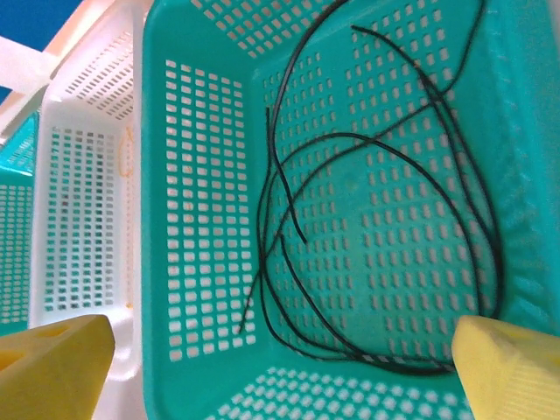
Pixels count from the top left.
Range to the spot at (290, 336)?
Somewhere near 0.294 m.
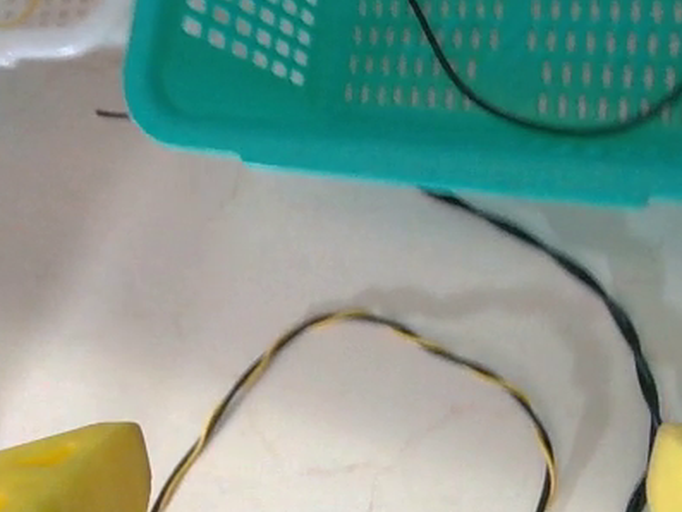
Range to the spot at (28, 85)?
Somewhere near 0.438 m.
